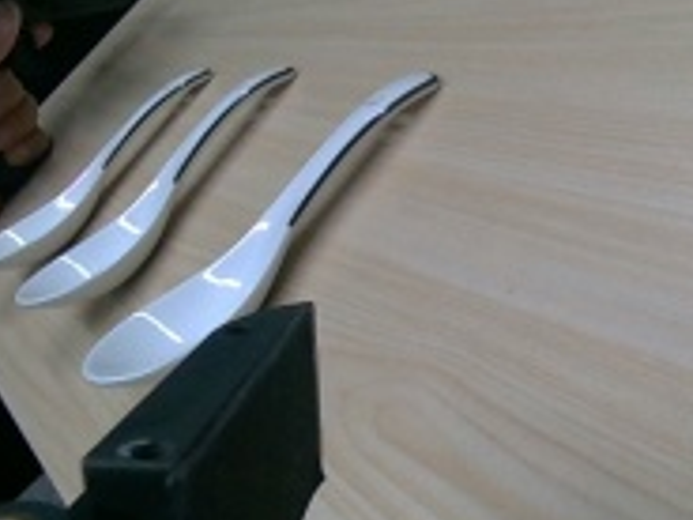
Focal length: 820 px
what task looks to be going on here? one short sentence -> The gripper seems to be picking up or arranging white spoons.
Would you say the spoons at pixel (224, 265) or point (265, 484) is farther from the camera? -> spoons at pixel (224, 265)
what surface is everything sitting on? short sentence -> They're on a light wood-grain tabletop.
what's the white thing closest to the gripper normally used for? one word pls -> Eating
